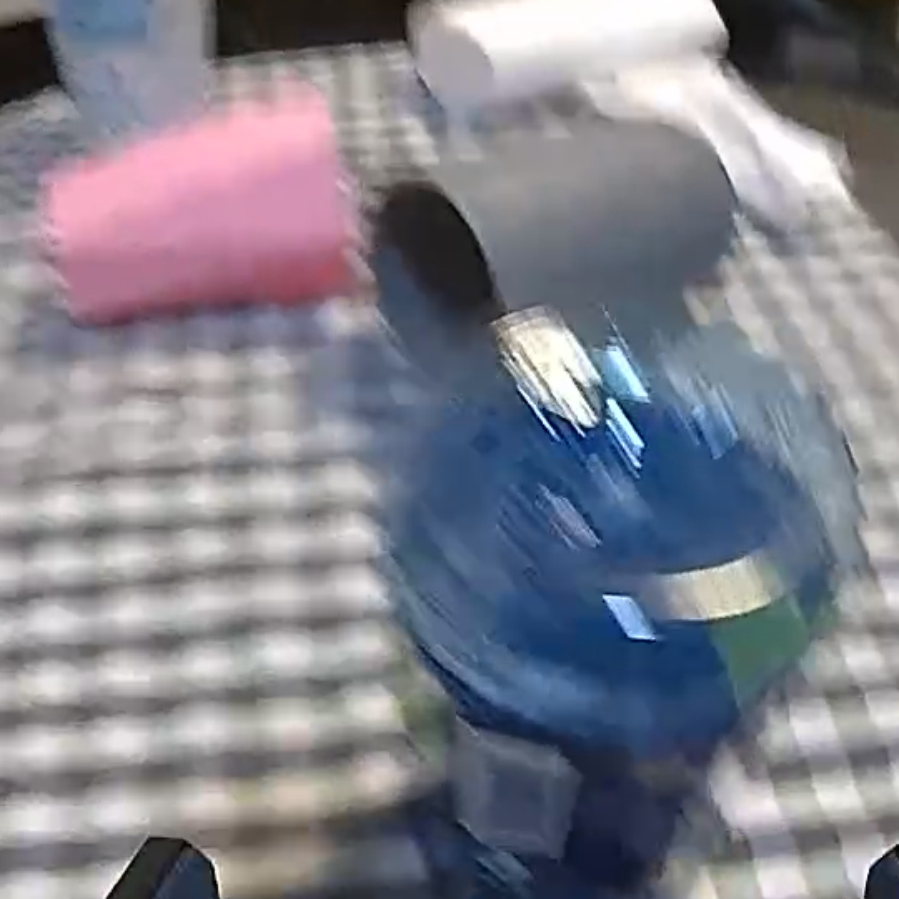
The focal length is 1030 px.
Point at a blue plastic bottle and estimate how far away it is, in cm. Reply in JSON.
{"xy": [618, 531], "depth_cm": 13.9}
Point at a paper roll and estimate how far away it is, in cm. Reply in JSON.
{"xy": [535, 35], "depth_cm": 41.3}
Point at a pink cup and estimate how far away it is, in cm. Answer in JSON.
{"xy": [220, 208], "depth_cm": 29.4}
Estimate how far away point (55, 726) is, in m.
0.223
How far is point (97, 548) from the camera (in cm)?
25.8
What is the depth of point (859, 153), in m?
1.523
